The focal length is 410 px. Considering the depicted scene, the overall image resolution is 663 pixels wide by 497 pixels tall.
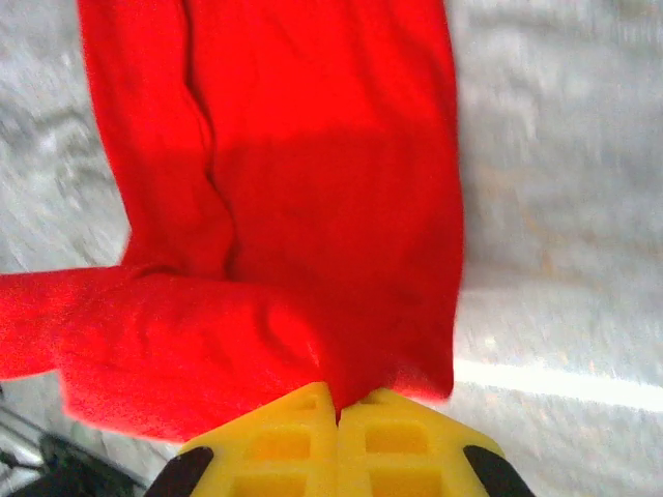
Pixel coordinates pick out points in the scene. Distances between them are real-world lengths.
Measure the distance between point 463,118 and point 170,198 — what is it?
0.18 m

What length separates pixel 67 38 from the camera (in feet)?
1.02

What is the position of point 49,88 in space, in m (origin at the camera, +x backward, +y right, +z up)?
(-0.341, -0.242, 0.137)

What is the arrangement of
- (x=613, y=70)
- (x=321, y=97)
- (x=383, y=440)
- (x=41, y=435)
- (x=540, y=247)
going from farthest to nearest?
1. (x=41, y=435)
2. (x=321, y=97)
3. (x=540, y=247)
4. (x=613, y=70)
5. (x=383, y=440)

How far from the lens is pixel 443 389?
0.16m

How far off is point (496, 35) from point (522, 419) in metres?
0.15

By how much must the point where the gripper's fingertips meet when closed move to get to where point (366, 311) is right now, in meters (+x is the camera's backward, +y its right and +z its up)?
(-0.076, 0.013, 0.009)

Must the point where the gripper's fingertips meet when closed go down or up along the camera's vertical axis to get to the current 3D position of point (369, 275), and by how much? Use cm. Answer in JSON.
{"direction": "up", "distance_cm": 2.4}

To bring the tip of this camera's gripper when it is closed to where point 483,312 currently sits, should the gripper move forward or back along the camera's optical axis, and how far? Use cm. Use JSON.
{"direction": "forward", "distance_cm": 7.1}

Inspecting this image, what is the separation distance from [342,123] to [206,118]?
94 millimetres

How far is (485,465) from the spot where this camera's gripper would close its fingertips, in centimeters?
4.2

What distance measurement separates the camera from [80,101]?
31.7cm

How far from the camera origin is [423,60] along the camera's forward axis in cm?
15.3

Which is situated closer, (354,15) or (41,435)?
(354,15)

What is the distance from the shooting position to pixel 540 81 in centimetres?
13.9

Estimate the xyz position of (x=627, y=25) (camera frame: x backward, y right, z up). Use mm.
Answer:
(-124, 91, 69)

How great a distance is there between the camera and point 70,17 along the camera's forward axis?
11.95 inches

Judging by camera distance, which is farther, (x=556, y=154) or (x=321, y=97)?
(x=321, y=97)

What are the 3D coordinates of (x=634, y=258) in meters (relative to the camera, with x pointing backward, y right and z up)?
(-0.132, 0.100, -0.003)

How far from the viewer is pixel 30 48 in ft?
1.14

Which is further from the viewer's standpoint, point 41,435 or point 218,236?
point 41,435

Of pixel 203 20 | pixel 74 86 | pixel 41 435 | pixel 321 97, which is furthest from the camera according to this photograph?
pixel 41 435

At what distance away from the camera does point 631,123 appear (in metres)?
0.13

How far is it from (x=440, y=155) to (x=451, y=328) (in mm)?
69

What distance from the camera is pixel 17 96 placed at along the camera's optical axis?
37.9 centimetres

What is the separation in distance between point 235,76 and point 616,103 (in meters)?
0.17

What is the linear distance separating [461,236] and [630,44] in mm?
80
